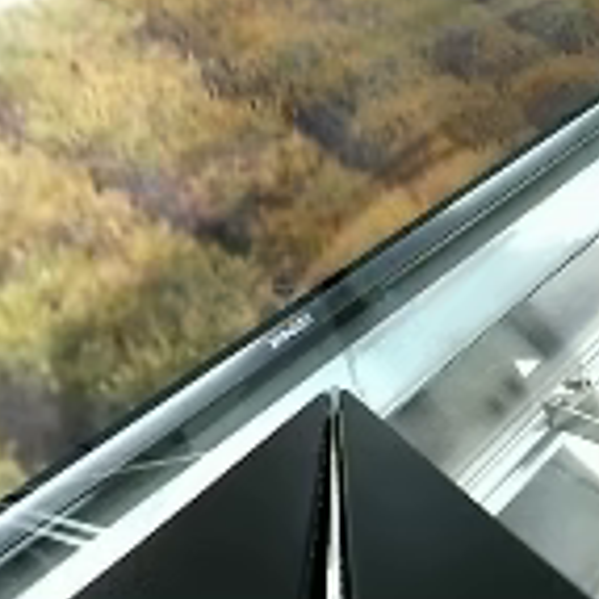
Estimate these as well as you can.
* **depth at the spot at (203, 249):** 44.1 centimeters.
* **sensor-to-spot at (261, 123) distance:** 46.4 centimeters.
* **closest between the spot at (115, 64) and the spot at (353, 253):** The spot at (115, 64).
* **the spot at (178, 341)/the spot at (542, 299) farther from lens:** The spot at (542, 299).
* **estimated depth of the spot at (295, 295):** 47.1 centimeters.
